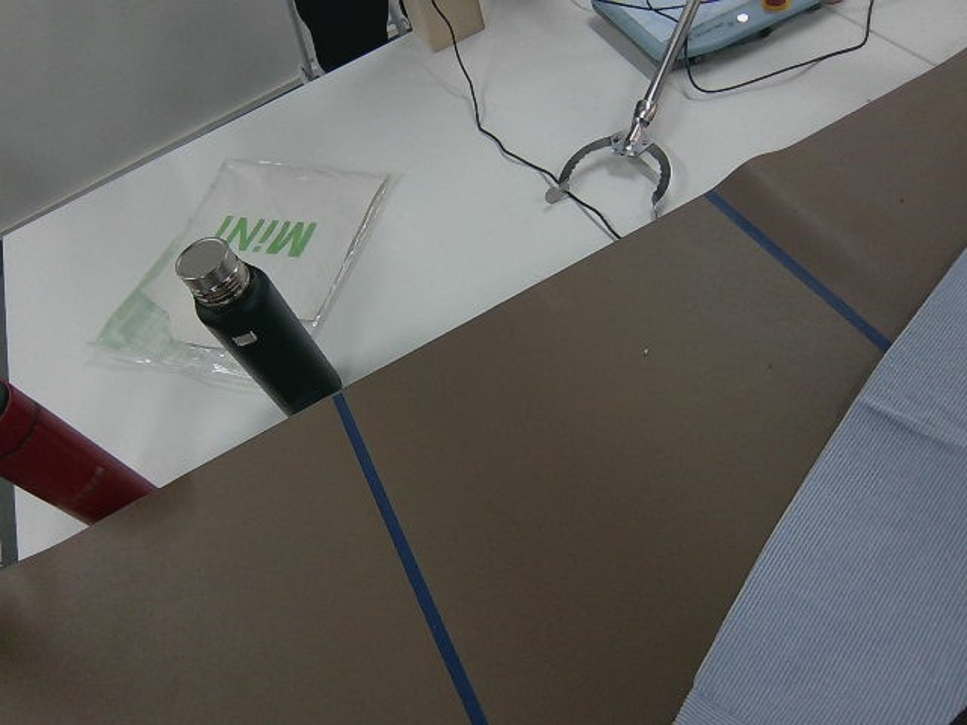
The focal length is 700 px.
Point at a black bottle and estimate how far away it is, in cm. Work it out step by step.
Position in the image: (259, 325)
Endpoints: (224, 348), (286, 302)
Size in the image = sqrt((286 - 224)**2 + (348 - 302)**2) = 77 px
Physical size ~ 6.8 cm
Depth = focal length * physical size / size in the image = 700 * 6.8 / 77 = 61.8 cm
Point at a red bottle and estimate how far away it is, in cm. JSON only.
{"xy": [62, 470], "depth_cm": 60.4}
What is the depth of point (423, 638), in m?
0.500
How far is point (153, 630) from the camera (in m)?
0.550
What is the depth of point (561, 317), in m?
0.631
